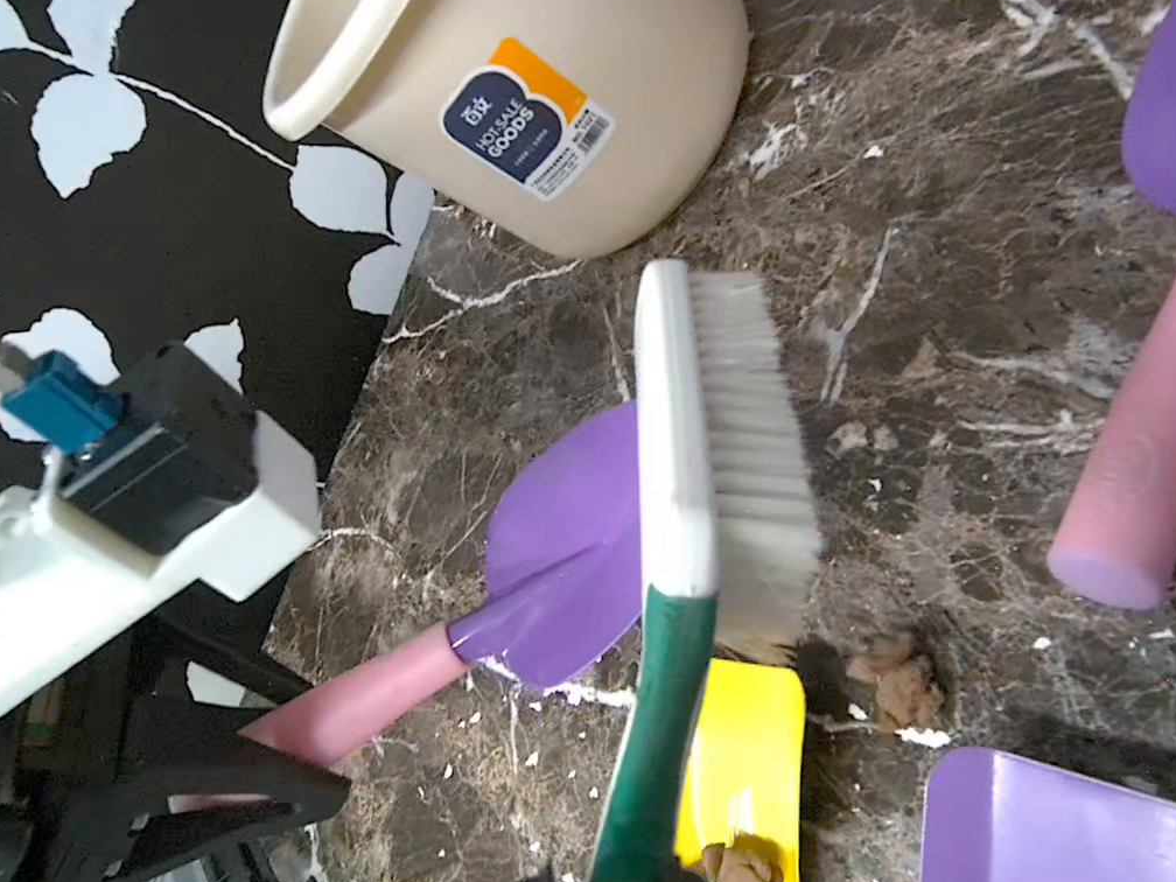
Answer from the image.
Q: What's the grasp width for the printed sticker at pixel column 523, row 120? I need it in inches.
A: 2.6 in.
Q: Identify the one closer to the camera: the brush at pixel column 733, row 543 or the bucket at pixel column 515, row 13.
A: The brush.
